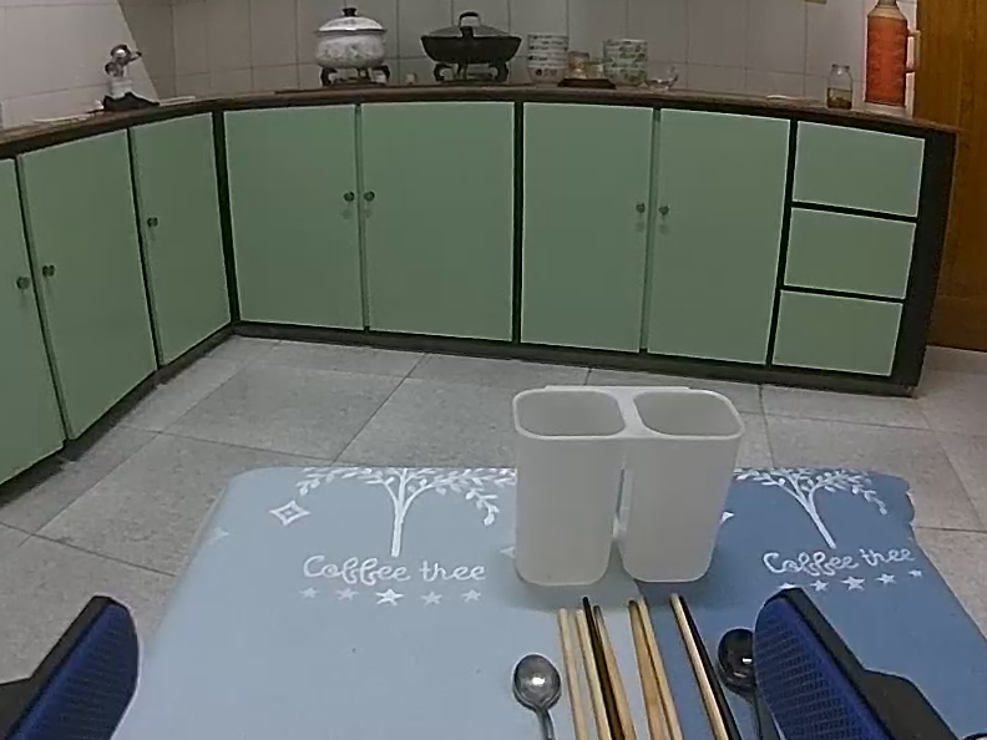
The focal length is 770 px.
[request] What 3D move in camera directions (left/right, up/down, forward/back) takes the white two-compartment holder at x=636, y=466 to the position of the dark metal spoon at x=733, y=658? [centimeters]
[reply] right by 5.7 cm, down by 11.8 cm, back by 4.8 cm
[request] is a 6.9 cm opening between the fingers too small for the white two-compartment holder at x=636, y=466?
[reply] yep
